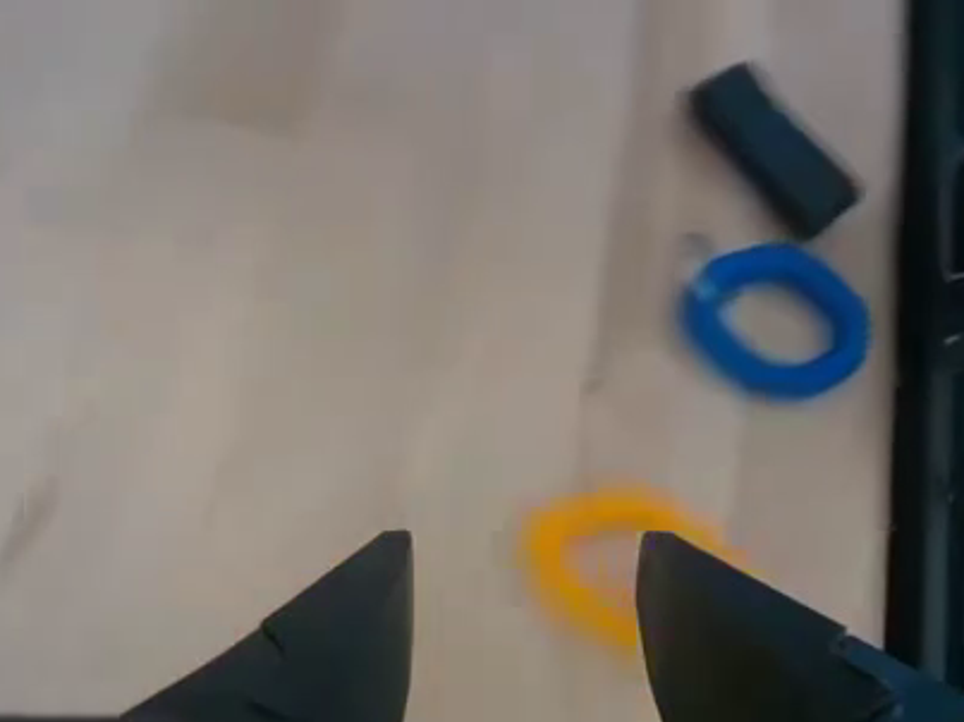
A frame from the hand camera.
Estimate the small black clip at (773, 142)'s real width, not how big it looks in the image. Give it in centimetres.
2.1 cm.

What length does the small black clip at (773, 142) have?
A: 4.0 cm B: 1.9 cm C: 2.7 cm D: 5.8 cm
D

